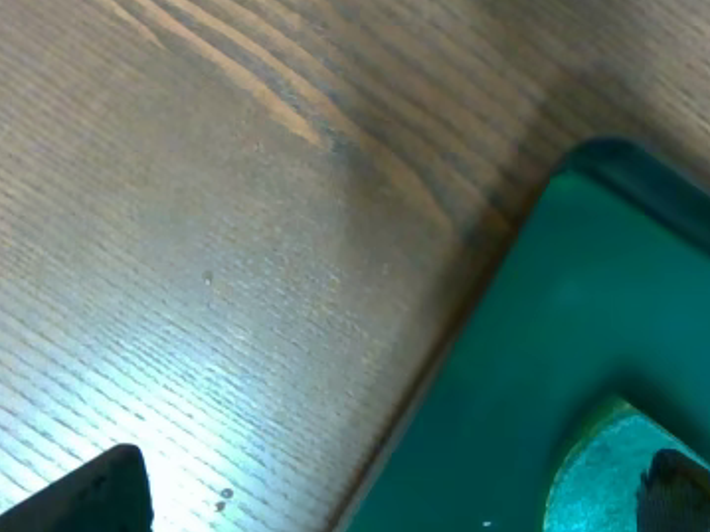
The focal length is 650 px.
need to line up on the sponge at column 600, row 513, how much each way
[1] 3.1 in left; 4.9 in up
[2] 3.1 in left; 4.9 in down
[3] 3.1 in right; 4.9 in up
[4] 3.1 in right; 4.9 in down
[4]
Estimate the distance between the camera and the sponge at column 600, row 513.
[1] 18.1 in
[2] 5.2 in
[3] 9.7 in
[3]
